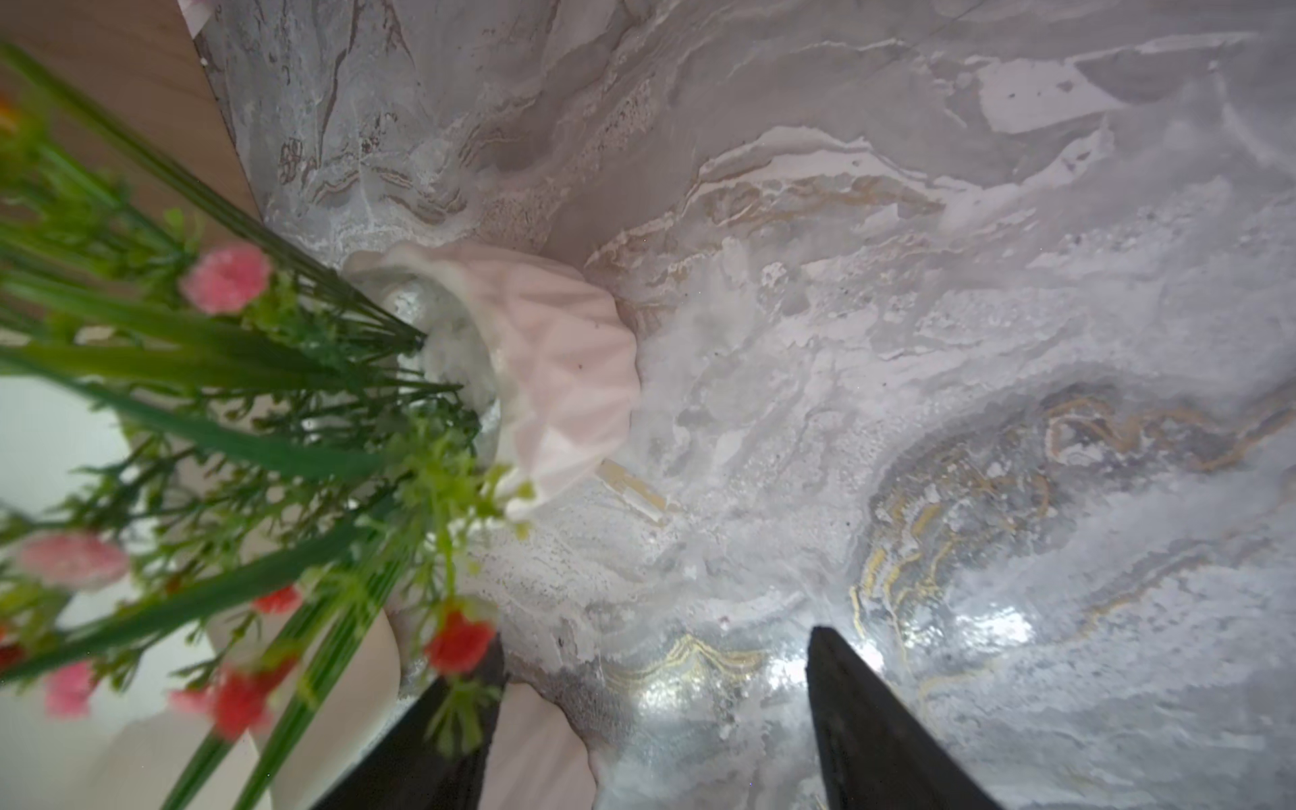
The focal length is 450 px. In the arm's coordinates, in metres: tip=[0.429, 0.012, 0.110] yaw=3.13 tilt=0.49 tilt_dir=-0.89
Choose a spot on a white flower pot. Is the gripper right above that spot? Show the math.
White flower pot: pixel (547, 358)
Spot straight below the gripper: (728, 507)
Error right in the picture ~ -0.042 m
Error up in the picture ~ 0.058 m
Picture right, in the arm's axes = (cos(yaw), sin(yaw)) = (cos(3.13), sin(3.13)) = (-1.000, 0.012)
Picture up, in the arm's axes = (-sin(yaw), cos(yaw)) = (-0.012, -1.000)
Move = error right * picture right + error up * picture up = -0.042 * (-1.000, 0.012) + 0.058 * (-0.012, -1.000) = (0.041, -0.059) m
Target = tip + move = (0.429, 0.012) + (0.041, -0.059) = (0.470, -0.047) m
Distance to move = sqrt(0.041**2 + (-0.059)**2) = 0.072 m
Lined up (within 0.02 m)? 0.072 >= 0.02, so no
